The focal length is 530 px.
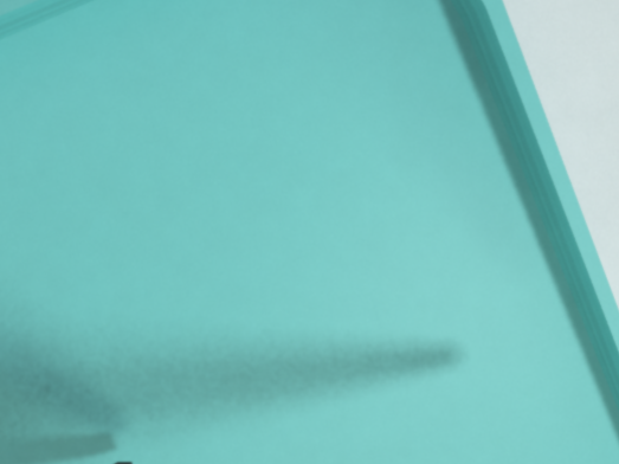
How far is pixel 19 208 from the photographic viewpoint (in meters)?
0.112

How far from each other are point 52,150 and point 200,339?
0.048 meters

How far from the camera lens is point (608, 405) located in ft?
0.482

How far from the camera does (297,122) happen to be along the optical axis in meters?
0.119

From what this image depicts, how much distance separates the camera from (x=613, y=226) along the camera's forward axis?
14.2cm

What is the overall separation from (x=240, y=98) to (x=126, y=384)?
66 millimetres

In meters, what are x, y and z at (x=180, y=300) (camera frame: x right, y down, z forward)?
(-0.027, 0.015, 0.120)

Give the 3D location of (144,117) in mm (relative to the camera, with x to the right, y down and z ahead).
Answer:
(-33, -23, 114)

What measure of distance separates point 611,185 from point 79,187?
133 mm

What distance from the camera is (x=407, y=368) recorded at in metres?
0.133

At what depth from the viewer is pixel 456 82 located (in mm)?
125

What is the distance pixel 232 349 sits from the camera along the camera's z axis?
0.124 metres

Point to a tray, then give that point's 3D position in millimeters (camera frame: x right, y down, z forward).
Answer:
(240,253), at (-15, 5, 121)

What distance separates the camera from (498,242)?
0.133 m
